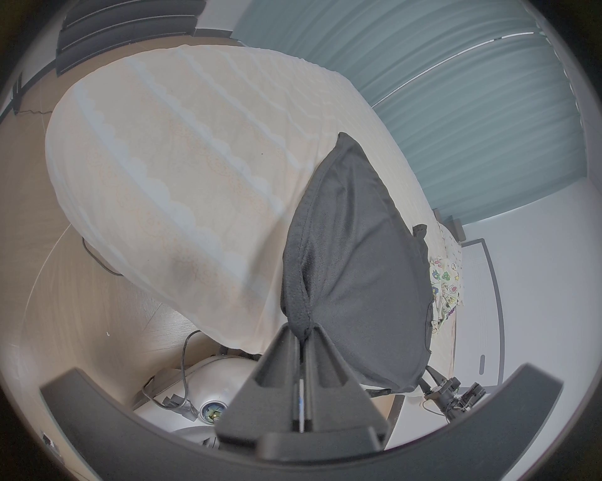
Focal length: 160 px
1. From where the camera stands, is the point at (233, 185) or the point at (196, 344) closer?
the point at (233, 185)
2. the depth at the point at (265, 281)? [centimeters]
about 13.9 cm
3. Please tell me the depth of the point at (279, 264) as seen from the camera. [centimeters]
about 15.3 cm
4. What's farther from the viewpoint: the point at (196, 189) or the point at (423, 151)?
the point at (423, 151)
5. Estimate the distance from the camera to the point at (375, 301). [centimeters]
about 23.9 cm
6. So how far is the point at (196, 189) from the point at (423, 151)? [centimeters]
about 185.0 cm
